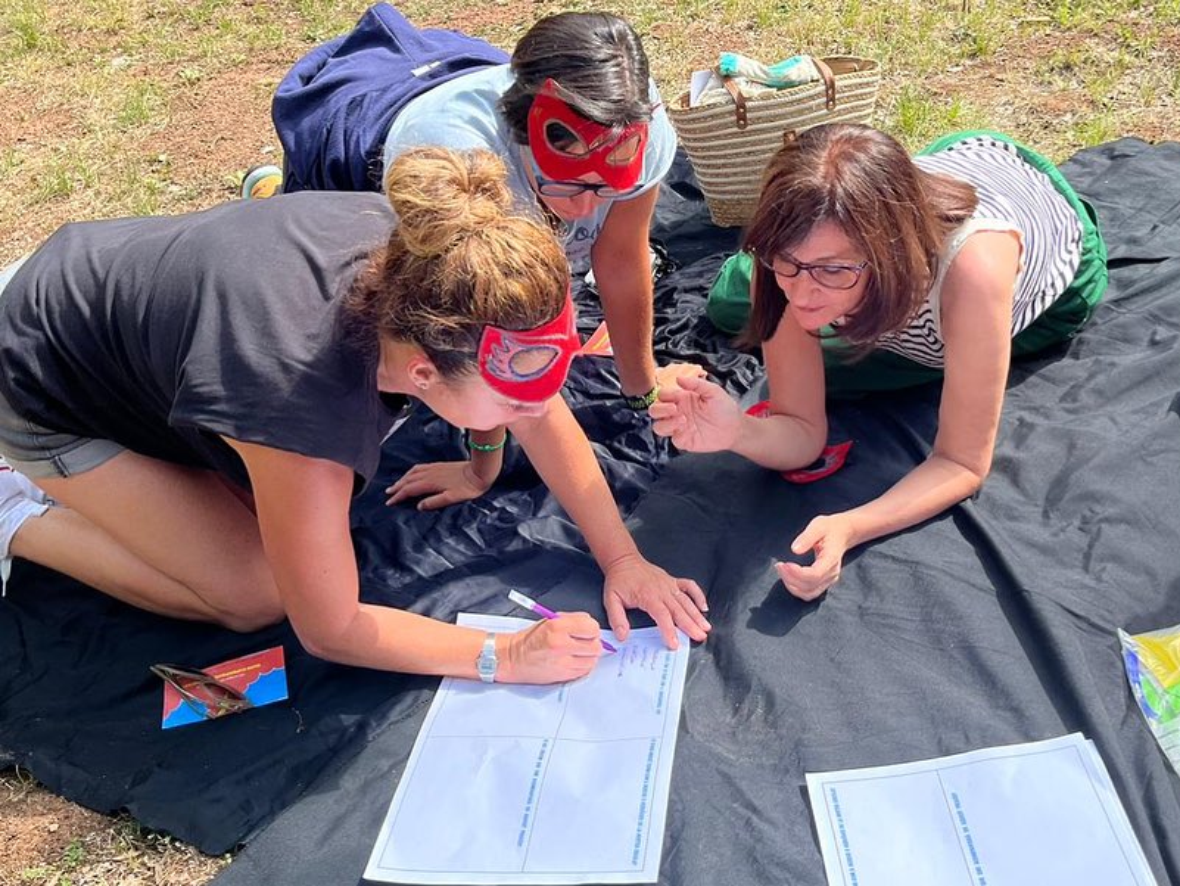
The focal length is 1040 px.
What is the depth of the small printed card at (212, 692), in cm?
221.5
